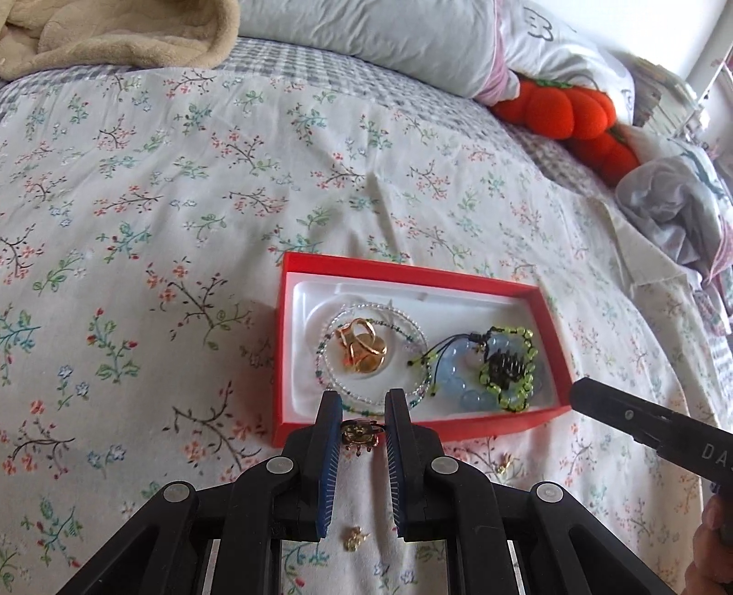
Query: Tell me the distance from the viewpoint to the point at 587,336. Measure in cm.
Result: 31.1 centimetres.
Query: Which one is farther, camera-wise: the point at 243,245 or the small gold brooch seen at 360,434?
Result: The point at 243,245.
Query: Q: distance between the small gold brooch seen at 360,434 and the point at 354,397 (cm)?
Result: 4.0 centimetres.
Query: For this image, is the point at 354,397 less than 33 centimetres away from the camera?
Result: Yes.
